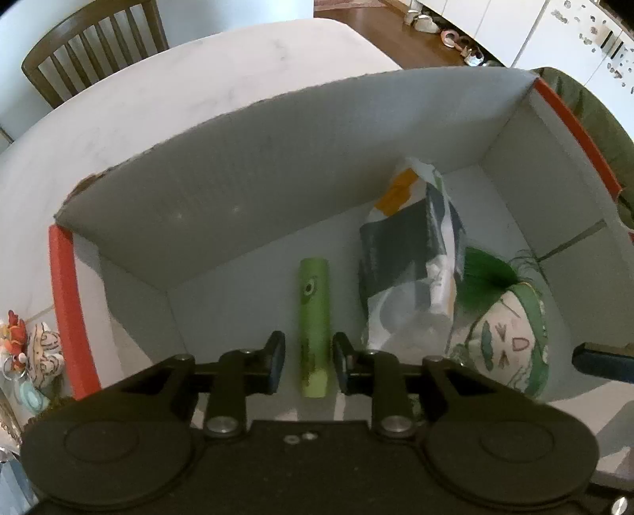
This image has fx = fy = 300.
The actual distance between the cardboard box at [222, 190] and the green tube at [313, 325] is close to 3.2 inches.
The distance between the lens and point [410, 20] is 55.4 inches.
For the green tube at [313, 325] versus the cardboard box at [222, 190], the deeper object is the green tube.
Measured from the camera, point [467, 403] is 2.4 inches away.
